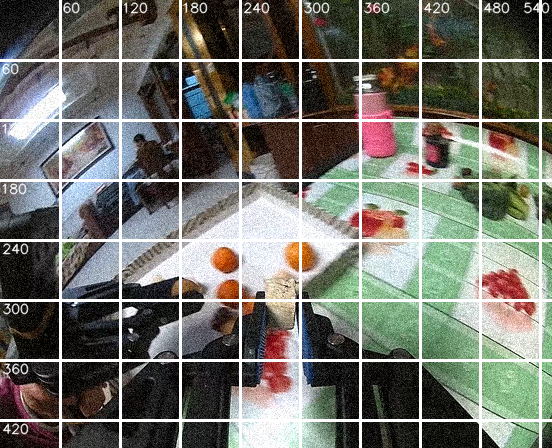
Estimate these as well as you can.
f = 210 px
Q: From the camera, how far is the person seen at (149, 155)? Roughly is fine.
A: 2.46 m
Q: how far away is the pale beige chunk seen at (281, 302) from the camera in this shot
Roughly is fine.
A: 0.11 m
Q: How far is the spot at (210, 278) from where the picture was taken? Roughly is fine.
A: 0.27 m
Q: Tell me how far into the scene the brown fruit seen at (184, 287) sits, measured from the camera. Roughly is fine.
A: 0.16 m
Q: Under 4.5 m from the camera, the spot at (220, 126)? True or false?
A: true
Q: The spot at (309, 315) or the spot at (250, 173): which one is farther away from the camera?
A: the spot at (250, 173)
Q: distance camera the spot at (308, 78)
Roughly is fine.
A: 1.16 m
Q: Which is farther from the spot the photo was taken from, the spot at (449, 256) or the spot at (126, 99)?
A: the spot at (126, 99)
